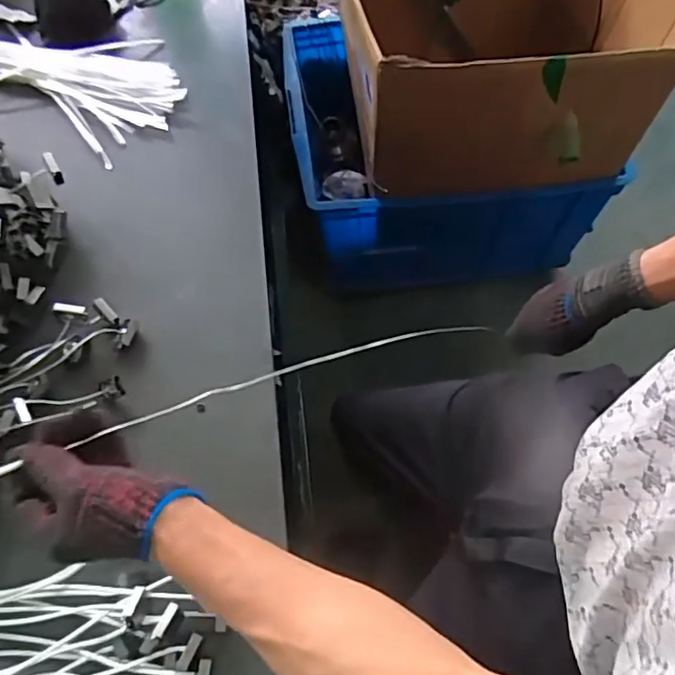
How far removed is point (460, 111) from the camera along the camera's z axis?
836 mm

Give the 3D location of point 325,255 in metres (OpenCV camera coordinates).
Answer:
(-0.025, -0.210, 1.477)

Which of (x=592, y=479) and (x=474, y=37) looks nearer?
(x=592, y=479)

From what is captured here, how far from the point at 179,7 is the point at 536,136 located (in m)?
0.574

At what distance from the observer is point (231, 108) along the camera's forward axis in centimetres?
82.9

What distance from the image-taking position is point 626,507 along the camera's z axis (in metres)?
0.364

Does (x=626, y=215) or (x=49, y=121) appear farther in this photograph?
(x=626, y=215)

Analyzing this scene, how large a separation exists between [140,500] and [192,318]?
1.152ft

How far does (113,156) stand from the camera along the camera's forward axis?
0.792 m

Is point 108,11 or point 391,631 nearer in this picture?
point 391,631

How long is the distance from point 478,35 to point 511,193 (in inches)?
15.46

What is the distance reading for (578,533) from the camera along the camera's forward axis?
0.403 m

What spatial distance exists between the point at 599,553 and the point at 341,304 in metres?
1.065

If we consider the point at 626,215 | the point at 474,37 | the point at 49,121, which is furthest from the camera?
the point at 626,215

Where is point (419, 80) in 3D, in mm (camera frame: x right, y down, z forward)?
(117, -356, 786)

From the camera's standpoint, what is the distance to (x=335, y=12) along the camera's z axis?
127.3 cm

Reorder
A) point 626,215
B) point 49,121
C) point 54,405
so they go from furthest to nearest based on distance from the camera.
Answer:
point 626,215 > point 49,121 > point 54,405

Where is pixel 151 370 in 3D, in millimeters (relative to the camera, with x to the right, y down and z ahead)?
(-215, 39, 688)

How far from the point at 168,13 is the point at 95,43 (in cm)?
11.9

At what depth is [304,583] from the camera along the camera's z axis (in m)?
0.397

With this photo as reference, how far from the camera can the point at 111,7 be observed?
862mm

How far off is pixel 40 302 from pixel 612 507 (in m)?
0.663

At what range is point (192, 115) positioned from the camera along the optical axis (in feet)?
2.639
